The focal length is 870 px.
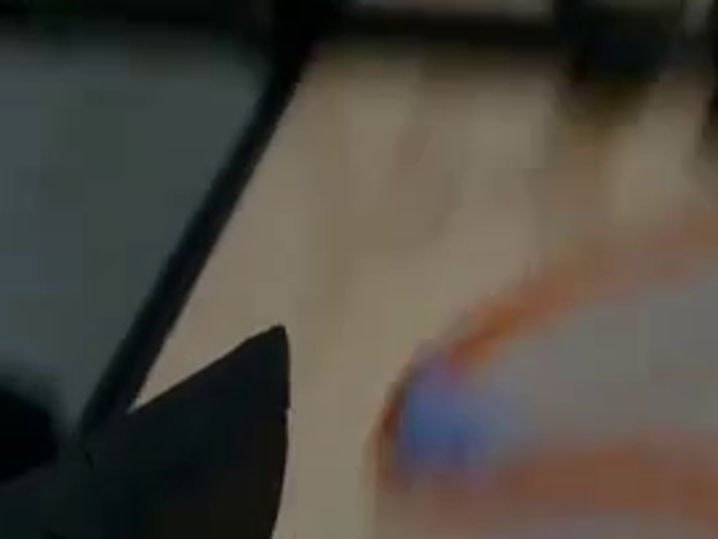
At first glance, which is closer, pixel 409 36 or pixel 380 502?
pixel 380 502

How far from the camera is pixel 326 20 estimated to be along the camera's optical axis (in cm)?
57.2

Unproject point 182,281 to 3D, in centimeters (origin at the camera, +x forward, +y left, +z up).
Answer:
(45.5, 8.9, -0.6)

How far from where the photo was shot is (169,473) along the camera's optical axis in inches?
2.82

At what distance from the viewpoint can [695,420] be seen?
1.206 ft

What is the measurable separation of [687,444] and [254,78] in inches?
14.37

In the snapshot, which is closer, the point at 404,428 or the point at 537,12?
the point at 404,428

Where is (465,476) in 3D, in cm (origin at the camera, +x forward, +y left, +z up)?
(36.1, -4.5, -8.5)

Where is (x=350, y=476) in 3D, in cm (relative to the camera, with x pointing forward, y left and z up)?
(36.6, 0.2, -8.6)

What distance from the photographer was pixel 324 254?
1.509ft

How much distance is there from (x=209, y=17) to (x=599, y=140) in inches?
11.50

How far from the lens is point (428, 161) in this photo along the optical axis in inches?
19.93

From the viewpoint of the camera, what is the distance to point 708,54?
1.064ft

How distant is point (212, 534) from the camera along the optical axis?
0.265 feet

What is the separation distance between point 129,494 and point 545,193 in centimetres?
43.3

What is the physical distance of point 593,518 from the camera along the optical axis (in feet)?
1.120

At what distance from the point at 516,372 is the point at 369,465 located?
8.0 centimetres

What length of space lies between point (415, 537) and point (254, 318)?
0.460ft

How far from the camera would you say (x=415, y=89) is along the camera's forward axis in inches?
22.06

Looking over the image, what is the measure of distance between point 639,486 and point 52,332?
0.288 meters
